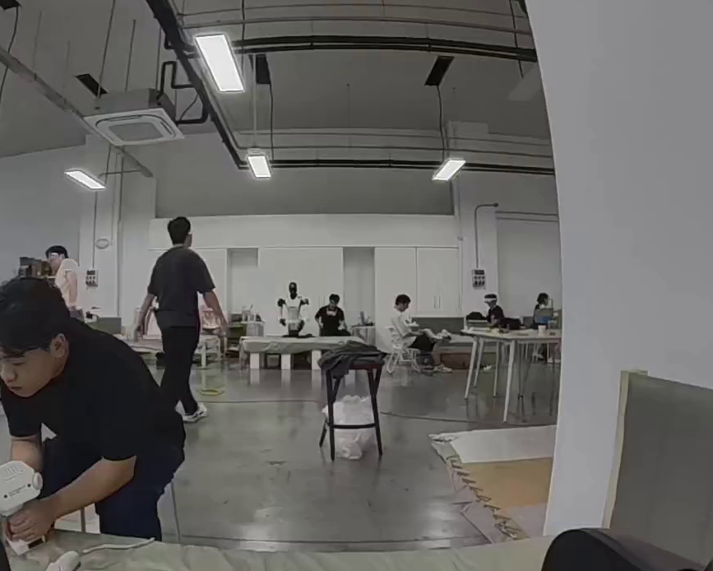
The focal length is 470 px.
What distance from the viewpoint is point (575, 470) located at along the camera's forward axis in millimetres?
1314

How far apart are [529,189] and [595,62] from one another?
7685 mm

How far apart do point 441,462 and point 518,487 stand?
0.714m

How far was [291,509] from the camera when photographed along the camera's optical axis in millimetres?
2263

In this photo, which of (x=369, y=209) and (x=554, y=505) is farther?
(x=369, y=209)

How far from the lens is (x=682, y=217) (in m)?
0.901

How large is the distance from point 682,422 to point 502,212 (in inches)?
311.73

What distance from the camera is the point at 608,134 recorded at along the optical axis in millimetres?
1171

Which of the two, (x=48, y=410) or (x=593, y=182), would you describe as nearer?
(x=48, y=410)

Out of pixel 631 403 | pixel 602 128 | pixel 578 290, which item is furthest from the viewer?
pixel 578 290

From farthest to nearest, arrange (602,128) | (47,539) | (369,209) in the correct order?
(369,209) > (602,128) > (47,539)

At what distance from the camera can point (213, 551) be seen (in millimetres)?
869

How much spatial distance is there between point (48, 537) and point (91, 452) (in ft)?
0.967

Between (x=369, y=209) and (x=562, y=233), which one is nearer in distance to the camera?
(x=562, y=233)

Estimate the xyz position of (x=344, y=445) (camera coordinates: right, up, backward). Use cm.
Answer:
(-6.3, -107.5, -303.7)

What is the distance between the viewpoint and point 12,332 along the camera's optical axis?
786 millimetres

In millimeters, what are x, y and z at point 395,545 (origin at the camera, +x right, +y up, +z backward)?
(207, -1140, -1873)

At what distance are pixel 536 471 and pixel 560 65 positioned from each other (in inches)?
89.15

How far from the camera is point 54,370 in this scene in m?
0.922

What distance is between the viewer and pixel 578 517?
1239 millimetres

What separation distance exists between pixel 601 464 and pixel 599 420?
0.124m

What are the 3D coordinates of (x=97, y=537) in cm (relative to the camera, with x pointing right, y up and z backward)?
(-57.4, -58.1, -84.9)

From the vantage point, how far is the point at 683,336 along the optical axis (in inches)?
35.11
